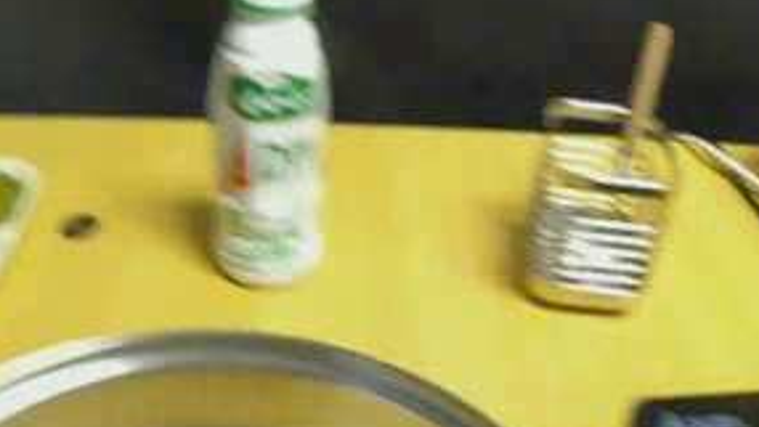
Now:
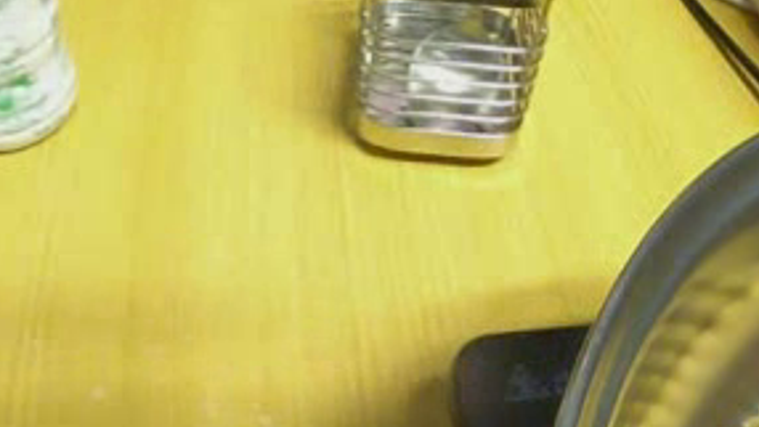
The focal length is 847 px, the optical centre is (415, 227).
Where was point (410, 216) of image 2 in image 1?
[568, 352]
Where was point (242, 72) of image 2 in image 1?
[438, 247]
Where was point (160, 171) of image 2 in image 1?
[389, 309]
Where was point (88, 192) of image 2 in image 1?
[336, 320]
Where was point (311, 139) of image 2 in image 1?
[493, 296]
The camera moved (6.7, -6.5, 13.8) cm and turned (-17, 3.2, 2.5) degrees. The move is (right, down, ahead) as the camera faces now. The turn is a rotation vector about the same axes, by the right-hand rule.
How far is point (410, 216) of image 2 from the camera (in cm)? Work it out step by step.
Same point in image 1: (568, 352)
Lens distortion: too large to triangulate
Depth by eye ≈ 35.5 cm
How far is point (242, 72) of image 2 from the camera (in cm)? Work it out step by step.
Same point in image 1: (438, 247)
Lens distortion: too large to triangulate
Depth by eye ≈ 40.8 cm
